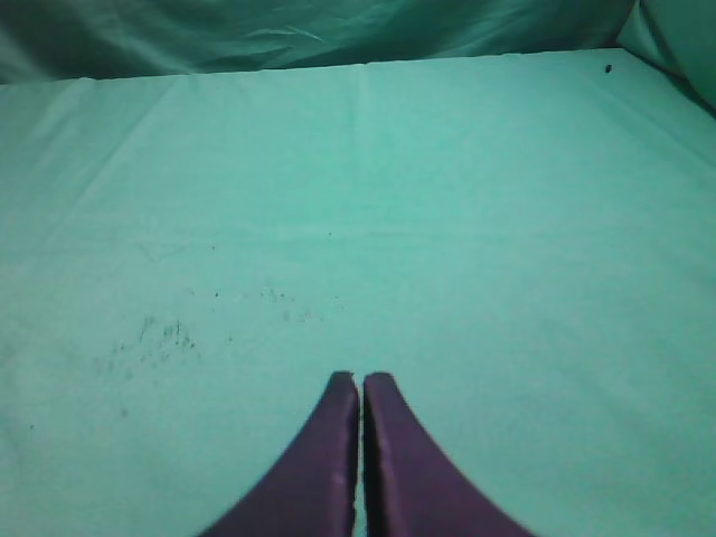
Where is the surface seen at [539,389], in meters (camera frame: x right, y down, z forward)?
(0.092, 0.072, 0.282)

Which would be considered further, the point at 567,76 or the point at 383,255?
the point at 567,76

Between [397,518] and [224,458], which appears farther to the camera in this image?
[224,458]

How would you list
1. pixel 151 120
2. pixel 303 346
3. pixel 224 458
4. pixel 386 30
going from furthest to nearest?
pixel 386 30
pixel 151 120
pixel 303 346
pixel 224 458

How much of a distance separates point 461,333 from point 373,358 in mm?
54

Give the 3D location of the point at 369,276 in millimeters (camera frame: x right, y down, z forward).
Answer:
(6, 19, 363)

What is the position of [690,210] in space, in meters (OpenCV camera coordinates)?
(0.237, -0.027, 0.397)

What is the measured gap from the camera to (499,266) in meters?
0.362

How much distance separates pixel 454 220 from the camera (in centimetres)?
40.7

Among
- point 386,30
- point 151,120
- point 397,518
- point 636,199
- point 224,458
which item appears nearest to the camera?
point 397,518

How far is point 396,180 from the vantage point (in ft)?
1.508

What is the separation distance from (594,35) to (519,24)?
0.092 metres

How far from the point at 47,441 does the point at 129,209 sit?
0.724 feet

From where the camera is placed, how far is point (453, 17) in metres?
0.674

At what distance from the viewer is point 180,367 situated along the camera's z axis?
314mm

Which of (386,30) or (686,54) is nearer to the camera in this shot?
(686,54)

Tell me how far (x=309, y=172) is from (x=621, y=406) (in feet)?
1.010

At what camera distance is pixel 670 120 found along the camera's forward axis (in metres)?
0.511

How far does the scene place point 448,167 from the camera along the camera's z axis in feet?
1.547

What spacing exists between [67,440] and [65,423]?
1.2cm

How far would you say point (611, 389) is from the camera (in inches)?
11.03

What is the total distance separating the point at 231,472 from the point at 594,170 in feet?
1.175

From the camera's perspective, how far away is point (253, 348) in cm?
32.1
